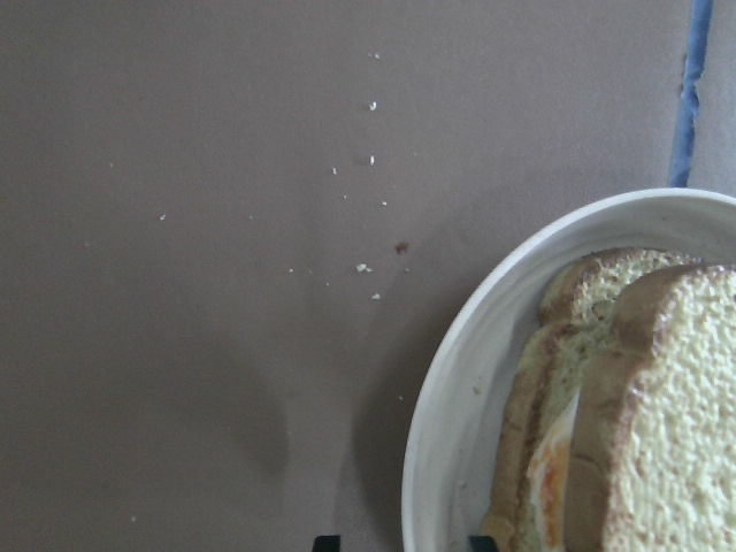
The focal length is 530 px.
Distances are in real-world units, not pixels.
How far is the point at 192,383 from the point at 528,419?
0.362ft

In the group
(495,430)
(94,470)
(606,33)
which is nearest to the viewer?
(94,470)

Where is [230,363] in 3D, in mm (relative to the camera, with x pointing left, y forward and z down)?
(46, 179, 28)

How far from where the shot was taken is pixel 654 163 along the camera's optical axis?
215 millimetres

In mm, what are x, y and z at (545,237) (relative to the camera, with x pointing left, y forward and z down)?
(-57, 173, -13)

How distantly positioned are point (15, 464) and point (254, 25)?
0.16 meters

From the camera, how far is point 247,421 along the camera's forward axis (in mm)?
179

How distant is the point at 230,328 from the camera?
7.04 inches

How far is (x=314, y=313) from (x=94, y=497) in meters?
0.09

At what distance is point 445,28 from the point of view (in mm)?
197

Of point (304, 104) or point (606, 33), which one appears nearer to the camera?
point (304, 104)

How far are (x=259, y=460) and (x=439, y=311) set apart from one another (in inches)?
3.19

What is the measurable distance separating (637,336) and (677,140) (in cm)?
10.9

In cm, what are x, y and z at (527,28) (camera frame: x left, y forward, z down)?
(-6.1, 20.4, -9.6)

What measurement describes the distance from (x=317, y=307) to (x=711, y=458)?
12.5 centimetres

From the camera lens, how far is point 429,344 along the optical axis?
0.19 m

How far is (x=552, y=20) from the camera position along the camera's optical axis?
0.677 feet

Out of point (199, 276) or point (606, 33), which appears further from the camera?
point (606, 33)

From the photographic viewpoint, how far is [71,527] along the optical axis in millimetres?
167

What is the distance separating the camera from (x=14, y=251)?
0.544 ft

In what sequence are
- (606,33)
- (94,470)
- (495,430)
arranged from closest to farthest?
1. (94,470)
2. (495,430)
3. (606,33)

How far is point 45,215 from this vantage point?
6.61 inches
